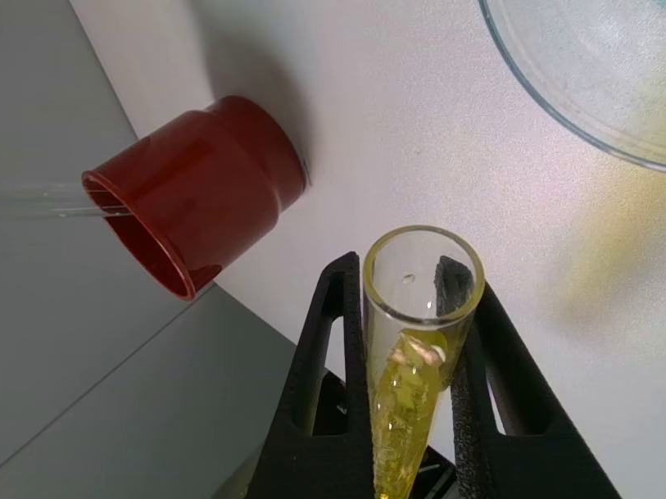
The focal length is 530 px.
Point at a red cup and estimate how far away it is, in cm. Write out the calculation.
Position in the image: (208, 179)
Edges: (160, 127), (246, 248)
Size in the image = sqrt((246 - 160)^2 + (248 - 127)^2) = 148 px
True size: about 7.4 cm
Distance = focal length * true size / size in the image = 530 * 7.4 / 148 = 26.5 cm
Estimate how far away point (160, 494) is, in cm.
76.1
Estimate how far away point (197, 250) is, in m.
0.26
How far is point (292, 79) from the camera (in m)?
0.25
